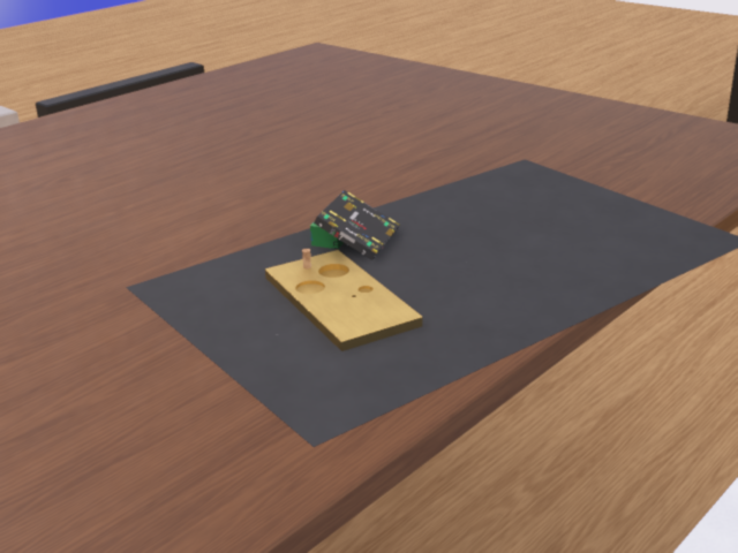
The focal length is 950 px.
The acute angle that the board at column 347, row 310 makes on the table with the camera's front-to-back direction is 28°.
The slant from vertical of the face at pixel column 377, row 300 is 90°.
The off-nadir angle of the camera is 63°.
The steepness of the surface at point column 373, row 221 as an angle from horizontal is 28°.
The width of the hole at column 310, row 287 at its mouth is 1 inch.
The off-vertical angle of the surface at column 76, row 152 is 90°.
